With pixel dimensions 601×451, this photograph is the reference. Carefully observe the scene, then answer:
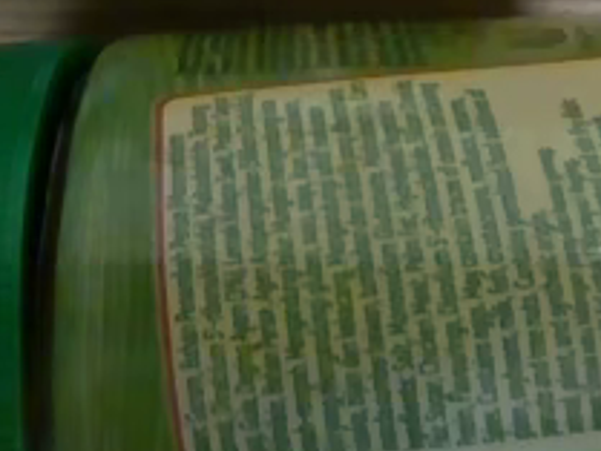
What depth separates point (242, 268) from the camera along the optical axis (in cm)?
7.5

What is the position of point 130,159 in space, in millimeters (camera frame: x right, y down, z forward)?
(-14, -6, 79)

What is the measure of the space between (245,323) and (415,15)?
0.07m

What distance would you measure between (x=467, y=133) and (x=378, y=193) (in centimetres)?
1.0

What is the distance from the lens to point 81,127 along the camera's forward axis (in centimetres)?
8.2

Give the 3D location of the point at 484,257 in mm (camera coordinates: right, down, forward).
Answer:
(15, 2, 76)

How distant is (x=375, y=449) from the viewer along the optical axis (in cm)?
7.3

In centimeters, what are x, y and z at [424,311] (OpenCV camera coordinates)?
(1.0, 0.7, 7.4)

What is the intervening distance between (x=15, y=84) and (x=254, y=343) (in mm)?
34

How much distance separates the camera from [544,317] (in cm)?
7.4

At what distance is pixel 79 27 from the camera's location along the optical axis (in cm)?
12.8

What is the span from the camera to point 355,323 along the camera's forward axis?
74mm

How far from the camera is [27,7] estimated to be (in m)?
0.13

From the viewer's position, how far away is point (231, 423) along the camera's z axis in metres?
0.07

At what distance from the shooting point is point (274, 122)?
0.08 metres
